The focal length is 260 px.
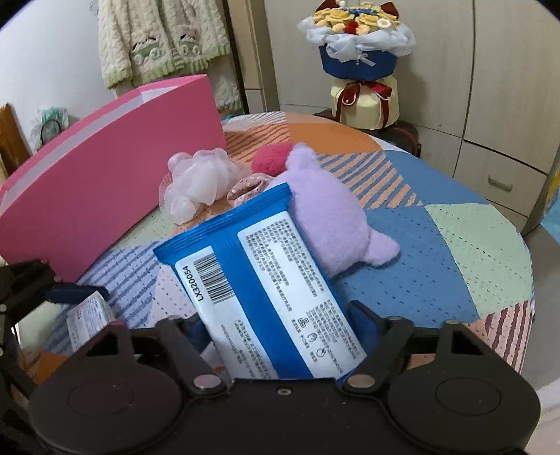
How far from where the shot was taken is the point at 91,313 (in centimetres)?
15.3

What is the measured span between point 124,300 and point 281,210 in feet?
0.515

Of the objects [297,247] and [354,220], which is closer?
[297,247]

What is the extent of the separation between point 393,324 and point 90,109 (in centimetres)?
174.4

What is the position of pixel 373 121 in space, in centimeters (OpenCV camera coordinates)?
(23.7, -33.2, 60.3)

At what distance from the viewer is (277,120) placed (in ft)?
1.314

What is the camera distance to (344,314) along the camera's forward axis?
0.377ft

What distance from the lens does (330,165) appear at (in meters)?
0.288

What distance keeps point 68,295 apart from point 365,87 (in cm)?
70.4

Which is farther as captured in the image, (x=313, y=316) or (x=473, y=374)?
(x=313, y=316)

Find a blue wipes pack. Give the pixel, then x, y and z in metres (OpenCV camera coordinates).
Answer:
[266, 287], at (-0.007, 0.018, 0.114)

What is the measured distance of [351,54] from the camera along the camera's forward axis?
0.443m

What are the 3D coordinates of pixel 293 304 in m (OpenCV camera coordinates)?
(0.005, 0.025, 0.113)

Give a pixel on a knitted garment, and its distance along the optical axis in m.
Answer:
[158, 42], 0.688 m

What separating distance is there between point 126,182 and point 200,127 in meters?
0.108

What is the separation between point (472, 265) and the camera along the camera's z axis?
0.173m

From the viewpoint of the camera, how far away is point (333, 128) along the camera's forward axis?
0.372m

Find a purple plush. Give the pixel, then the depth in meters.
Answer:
(329,217), 0.151 meters

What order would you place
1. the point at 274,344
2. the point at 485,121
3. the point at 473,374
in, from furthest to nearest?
the point at 485,121 > the point at 274,344 > the point at 473,374

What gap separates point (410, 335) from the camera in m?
0.079
